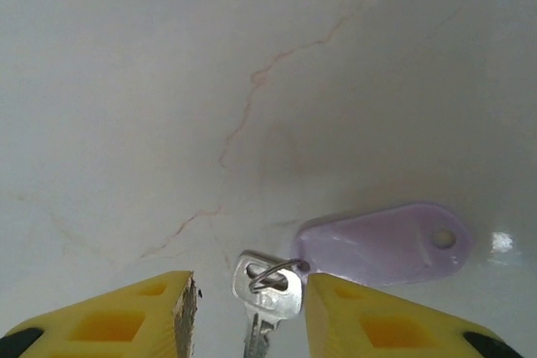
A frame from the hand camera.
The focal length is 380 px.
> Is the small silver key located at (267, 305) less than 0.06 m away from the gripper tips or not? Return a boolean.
True
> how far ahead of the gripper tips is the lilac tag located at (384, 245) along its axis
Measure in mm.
14 mm.
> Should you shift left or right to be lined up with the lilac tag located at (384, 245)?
Right.
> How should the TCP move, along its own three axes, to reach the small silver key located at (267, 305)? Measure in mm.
Right: 6 mm, down: 29 mm, forward: 22 mm.
